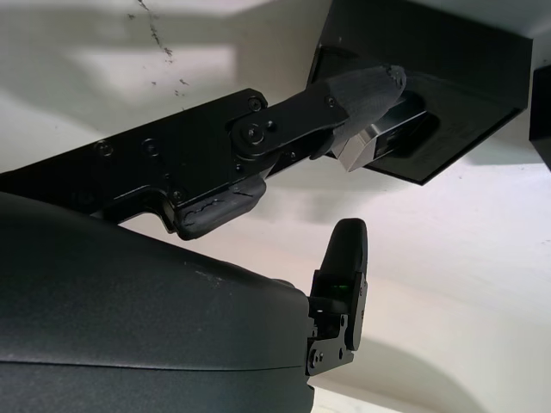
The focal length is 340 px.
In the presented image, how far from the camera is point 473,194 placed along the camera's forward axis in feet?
0.925

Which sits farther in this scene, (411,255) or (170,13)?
(411,255)

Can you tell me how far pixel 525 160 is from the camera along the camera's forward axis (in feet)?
0.721

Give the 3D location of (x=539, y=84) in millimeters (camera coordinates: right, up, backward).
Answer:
(115, 55, -150)

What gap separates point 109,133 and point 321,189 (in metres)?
0.254

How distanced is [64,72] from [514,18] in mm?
327

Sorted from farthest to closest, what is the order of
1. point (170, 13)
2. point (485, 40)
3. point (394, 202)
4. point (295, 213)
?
1. point (295, 213)
2. point (394, 202)
3. point (170, 13)
4. point (485, 40)

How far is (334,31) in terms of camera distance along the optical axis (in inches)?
5.30

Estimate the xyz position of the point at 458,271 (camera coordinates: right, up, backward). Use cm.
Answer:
(26.4, -9.6, -50.6)

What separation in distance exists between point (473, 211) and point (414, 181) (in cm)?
13.9

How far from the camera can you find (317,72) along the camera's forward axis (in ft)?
0.480

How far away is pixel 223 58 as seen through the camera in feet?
0.706

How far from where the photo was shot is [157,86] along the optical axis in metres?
0.269

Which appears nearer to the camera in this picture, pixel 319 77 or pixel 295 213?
pixel 319 77

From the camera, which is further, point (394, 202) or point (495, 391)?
point (495, 391)

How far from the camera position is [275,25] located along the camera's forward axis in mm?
179

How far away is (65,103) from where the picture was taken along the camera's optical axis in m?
0.351

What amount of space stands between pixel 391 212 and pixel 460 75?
0.252 meters

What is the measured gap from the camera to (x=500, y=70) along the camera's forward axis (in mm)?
136

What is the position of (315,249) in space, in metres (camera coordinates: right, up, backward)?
(0.063, -0.082, -0.650)

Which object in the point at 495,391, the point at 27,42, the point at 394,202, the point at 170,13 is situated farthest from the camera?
the point at 495,391

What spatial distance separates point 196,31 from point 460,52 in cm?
14.5
